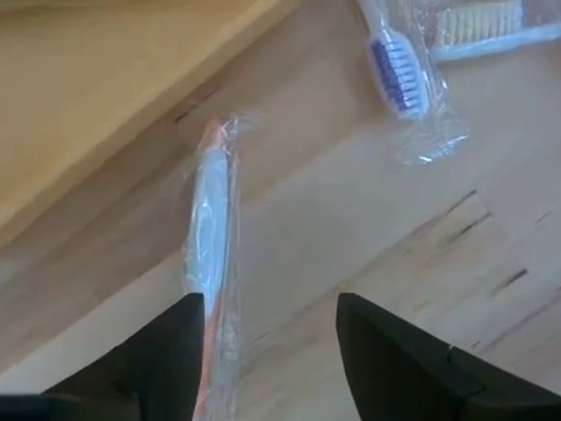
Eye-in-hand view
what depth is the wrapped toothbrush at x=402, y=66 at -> Approx. 5.6in.
